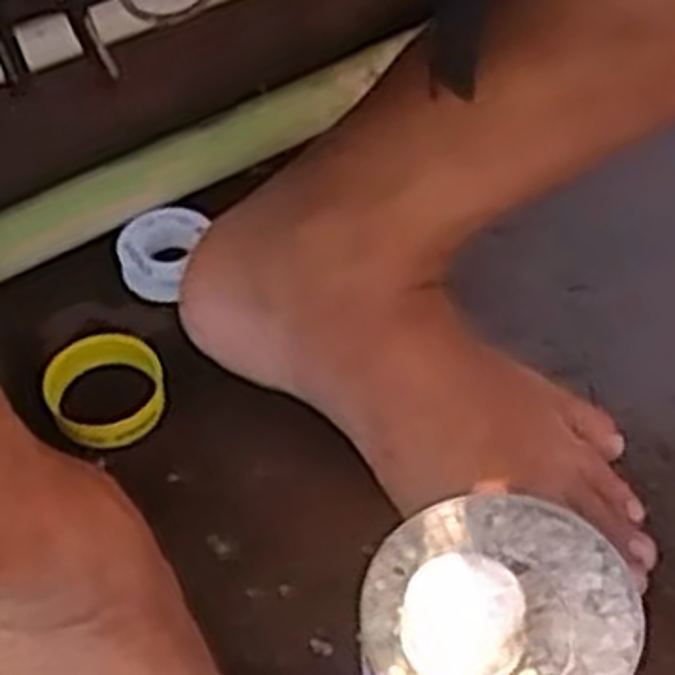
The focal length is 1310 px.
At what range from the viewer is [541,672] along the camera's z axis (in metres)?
0.451

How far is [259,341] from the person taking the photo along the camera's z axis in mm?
593

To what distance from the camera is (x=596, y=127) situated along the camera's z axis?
19.89 inches

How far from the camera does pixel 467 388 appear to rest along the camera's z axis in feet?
1.842

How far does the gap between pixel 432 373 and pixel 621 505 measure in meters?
0.109

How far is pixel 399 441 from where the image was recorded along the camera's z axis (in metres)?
0.548

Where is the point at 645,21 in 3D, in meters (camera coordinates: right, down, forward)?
(0.107, -0.109, 0.461)

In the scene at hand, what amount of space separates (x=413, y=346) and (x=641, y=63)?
150 mm

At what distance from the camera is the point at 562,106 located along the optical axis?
1.626 ft

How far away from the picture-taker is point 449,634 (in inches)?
17.36

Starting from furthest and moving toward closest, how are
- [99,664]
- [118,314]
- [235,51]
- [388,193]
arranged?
[235,51] > [118,314] > [388,193] > [99,664]

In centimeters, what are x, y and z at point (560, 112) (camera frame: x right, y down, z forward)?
(8.4, -8.4, 49.8)

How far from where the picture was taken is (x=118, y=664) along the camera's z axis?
1.566 ft

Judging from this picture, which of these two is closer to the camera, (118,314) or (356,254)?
(356,254)

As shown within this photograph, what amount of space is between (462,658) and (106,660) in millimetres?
133

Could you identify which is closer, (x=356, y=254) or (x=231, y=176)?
(x=356, y=254)

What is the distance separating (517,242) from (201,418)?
0.627ft

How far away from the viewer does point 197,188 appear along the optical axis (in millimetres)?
708

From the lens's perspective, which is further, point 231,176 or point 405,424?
point 231,176

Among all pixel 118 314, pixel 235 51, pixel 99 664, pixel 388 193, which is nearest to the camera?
pixel 99 664

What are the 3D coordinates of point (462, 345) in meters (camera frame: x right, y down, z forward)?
(0.054, 0.003, 0.570)

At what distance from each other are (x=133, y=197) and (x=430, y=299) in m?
0.212

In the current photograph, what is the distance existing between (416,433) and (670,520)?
131 mm
